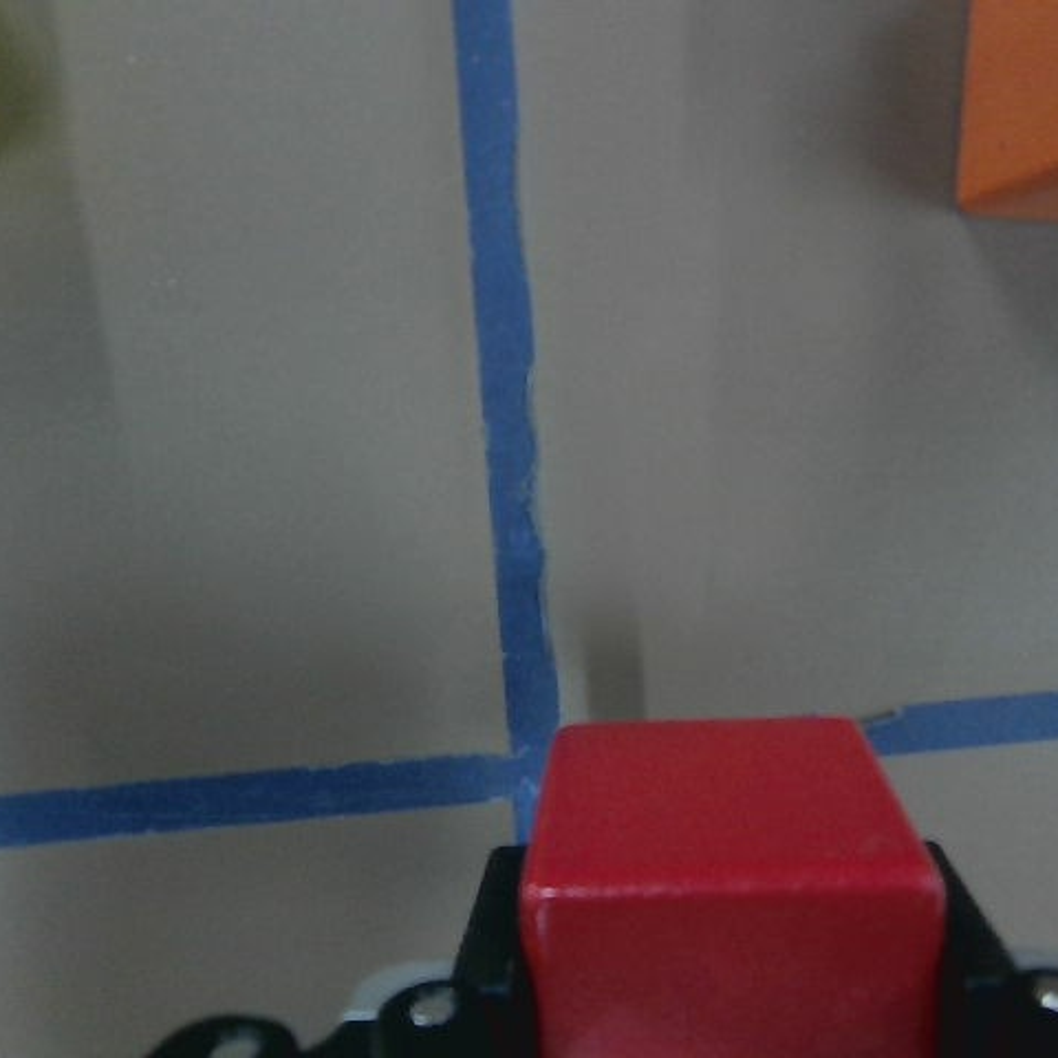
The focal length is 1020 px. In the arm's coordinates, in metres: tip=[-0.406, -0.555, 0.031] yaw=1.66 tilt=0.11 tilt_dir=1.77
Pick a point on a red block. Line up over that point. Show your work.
Red block: at (737, 891)
Where the gripper would land: (711, 899)
Gap right in the picture ≈ -0.001 m
Gap up in the picture ≈ 0.017 m
Picture right, in the arm's axes = (cos(yaw), sin(yaw)) = (cos(1.66), sin(1.66)) = (-0.089, 0.996)
Picture up, in the arm's axes = (-sin(yaw), cos(yaw)) = (-0.996, -0.089)
Move = gap right · picture right + gap up · picture up = -0.001 · (-0.089, 0.996) + 0.017 · (-0.996, -0.089) = (-0.017, -0.003) m
Target = tip + move = (-0.406, -0.555) + (-0.017, -0.003) = (-0.423, -0.558) m
Length of the move = √((-0.017)² + (-0.003)²) = 0.017 m
Lined up to begin with (within 0.02 m)? 0.017 < 0.02, so yes
